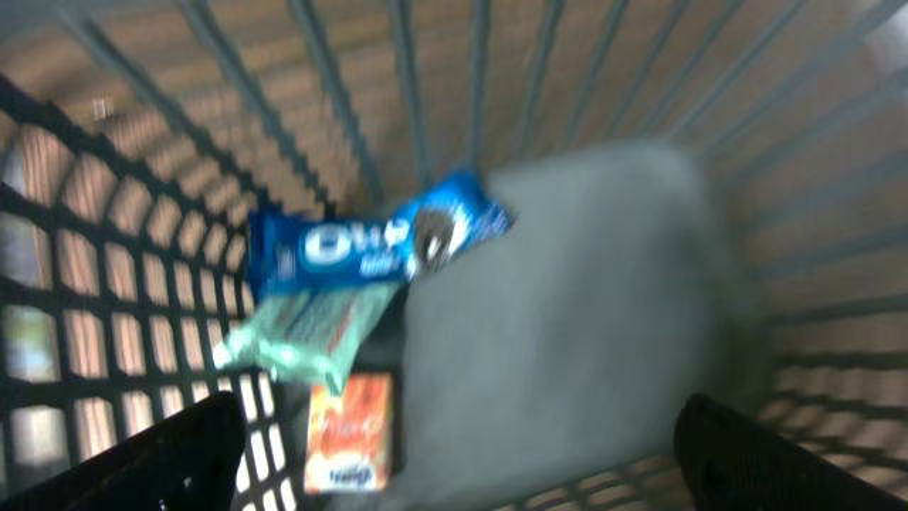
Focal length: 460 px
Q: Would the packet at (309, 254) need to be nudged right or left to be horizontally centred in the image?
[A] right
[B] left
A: A
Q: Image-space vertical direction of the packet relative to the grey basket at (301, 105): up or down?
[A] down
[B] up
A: A
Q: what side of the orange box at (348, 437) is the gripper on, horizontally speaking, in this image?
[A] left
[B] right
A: B
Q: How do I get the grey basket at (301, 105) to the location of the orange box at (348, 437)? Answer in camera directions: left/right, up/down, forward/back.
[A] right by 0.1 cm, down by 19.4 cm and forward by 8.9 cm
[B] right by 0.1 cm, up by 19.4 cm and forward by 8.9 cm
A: A
